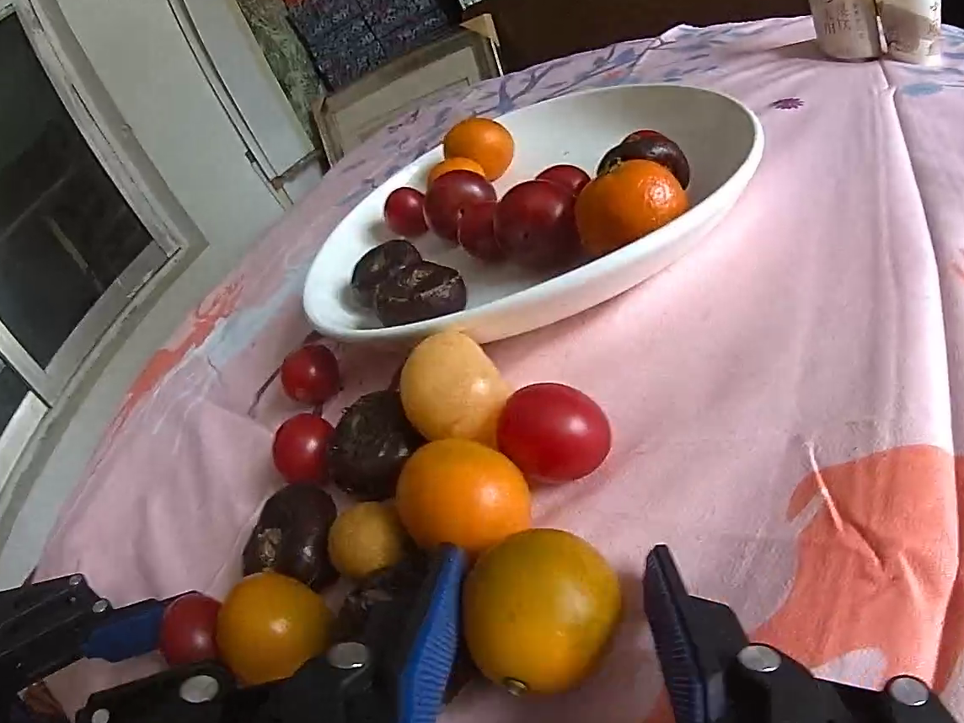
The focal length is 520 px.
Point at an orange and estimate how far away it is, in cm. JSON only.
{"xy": [462, 491], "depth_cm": 13.1}
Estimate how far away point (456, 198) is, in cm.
25.1
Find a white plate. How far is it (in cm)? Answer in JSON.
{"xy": [714, 130], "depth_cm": 23.8}
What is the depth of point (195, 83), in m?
0.959
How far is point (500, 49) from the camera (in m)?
1.074
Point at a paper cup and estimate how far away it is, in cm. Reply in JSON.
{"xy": [841, 34], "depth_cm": 31.4}
